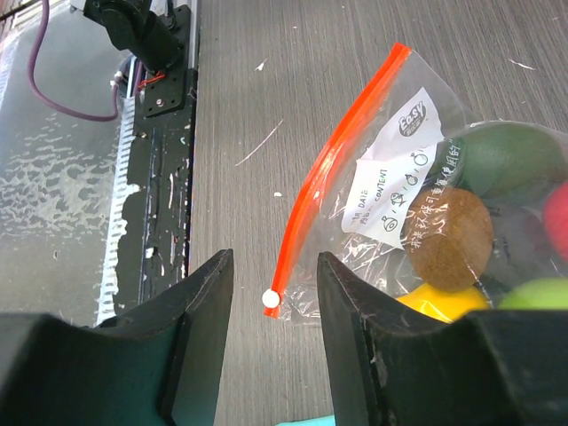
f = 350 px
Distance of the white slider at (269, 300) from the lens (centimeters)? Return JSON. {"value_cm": 31.2}
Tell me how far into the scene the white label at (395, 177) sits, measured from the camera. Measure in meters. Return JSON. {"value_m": 0.240}
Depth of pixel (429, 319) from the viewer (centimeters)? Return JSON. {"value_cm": 7.7}
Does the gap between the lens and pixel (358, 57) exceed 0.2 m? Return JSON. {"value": true}
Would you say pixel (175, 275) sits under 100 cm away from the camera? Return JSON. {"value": true}
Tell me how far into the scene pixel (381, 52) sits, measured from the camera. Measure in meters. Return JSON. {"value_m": 0.397}
